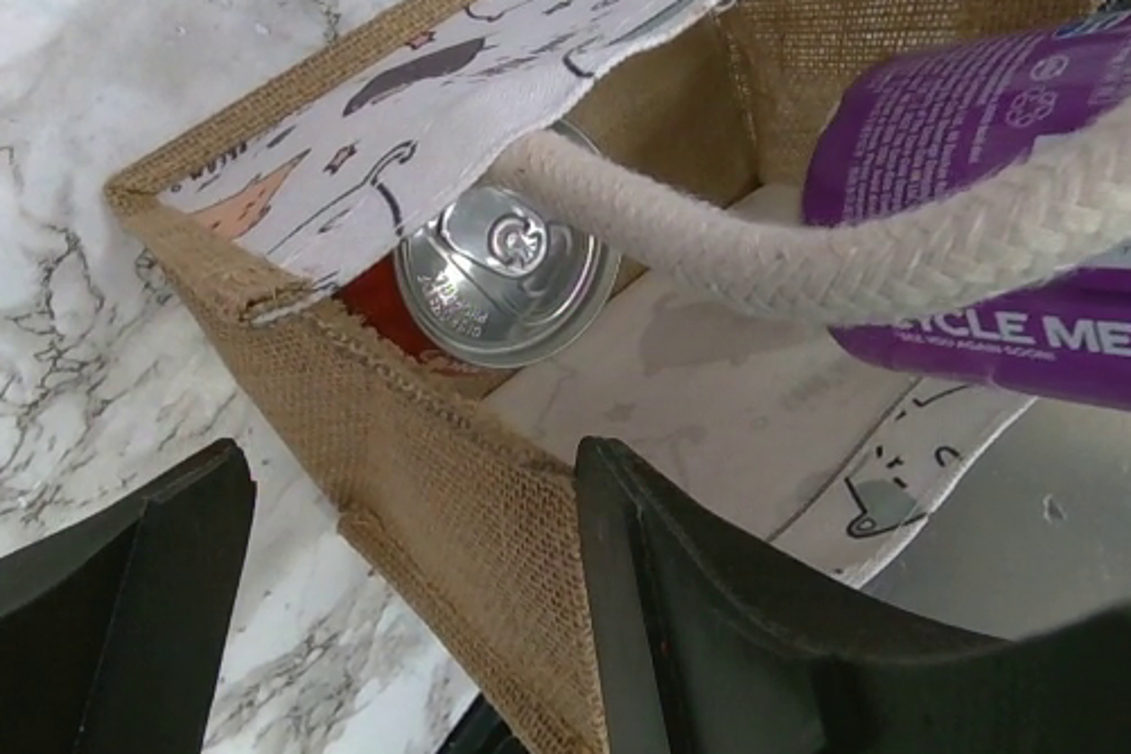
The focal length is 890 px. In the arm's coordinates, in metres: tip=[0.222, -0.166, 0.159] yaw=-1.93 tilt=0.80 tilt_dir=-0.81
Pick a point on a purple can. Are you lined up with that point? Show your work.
Purple can: pixel (931, 120)
Going straight down, the gripper lands at: (240, 335)
Gap right in the image ≈ 0.077 m
Gap up in the image ≈ 0.056 m
Image right, in the arm's axes = (cos(yaw), sin(yaw)) = (cos(-1.93), sin(-1.93)) = (-0.352, -0.936)
Image up, in the arm's axes = (-sin(yaw), cos(yaw)) = (0.936, -0.352)
Move = gap right × image right + gap up × image up = 0.077 × (-0.352, -0.936) + 0.056 × (0.936, -0.352) = (0.025, -0.092) m
New position = tip + move = (0.222, -0.166) + (0.025, -0.092) = (0.247, -0.258) m
Distance to move = √(0.025² + (-0.092)²) = 0.095 m
Lined up (within 0.02 m)? 0.095 ≥ 0.02, so no
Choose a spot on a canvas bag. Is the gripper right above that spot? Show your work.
Canvas bag: pixel (709, 93)
Going straight down, the gripper lands at: (240, 335)
Gap right in the image ≈ 0.176 m
Gap up in the image ≈ 0.081 m
Image right, in the arm's axes = (cos(yaw), sin(yaw)) = (cos(-1.93), sin(-1.93)) = (-0.352, -0.936)
Image up, in the arm's axes = (-sin(yaw), cos(yaw)) = (0.936, -0.352)
Move = gap right × image right + gap up × image up = 0.176 × (-0.352, -0.936) + 0.081 × (0.936, -0.352) = (0.014, -0.193) m
New position = tip + move = (0.222, -0.166) + (0.014, -0.193) = (0.236, -0.359) m
Distance to move = √(0.014² + (-0.193)²) = 0.194 m
Lined up (within 0.02 m)? 0.194 ≥ 0.02, so no
